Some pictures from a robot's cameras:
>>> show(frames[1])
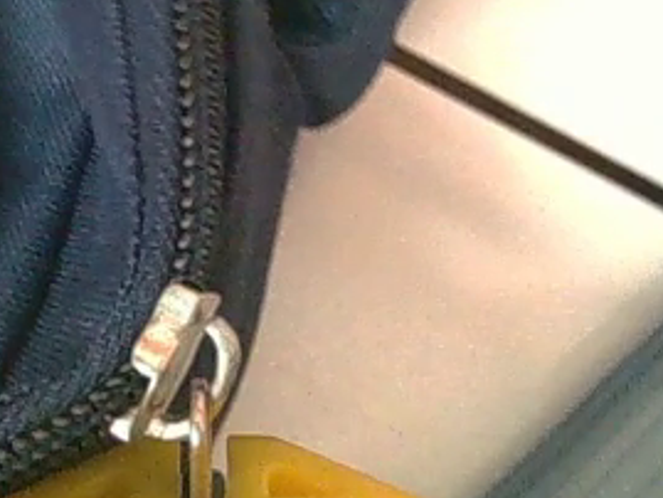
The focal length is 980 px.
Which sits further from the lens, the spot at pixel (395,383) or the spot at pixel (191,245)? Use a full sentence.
As for the spot at pixel (191,245) and the spot at pixel (395,383), the farther away is the spot at pixel (395,383).
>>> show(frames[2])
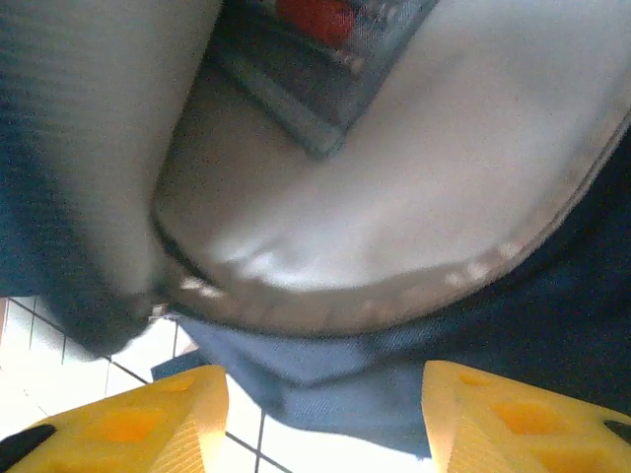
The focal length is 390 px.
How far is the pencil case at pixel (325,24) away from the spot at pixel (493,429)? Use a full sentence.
The pencil case at pixel (325,24) and the spot at pixel (493,429) sit about 13.2 cm from each other.
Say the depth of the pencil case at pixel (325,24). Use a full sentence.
From where the picture was taken, the pencil case at pixel (325,24) is about 13.6 cm away.
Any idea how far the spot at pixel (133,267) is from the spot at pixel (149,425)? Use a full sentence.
The actual distance between the spot at pixel (133,267) and the spot at pixel (149,425) is close to 7.2 cm.
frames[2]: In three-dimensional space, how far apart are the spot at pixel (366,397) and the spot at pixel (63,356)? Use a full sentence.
The actual distance between the spot at pixel (366,397) and the spot at pixel (63,356) is close to 39.7 cm.
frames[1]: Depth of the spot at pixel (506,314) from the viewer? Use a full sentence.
The distance from the camera to the spot at pixel (506,314) is 15.2 cm.
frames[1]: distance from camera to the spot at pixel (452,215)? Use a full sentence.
The spot at pixel (452,215) appears at a camera distance of 15.3 cm.
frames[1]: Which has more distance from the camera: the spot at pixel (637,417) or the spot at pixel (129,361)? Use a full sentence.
Depth comparison of the spot at pixel (129,361) and the spot at pixel (637,417): the farther is the spot at pixel (637,417).
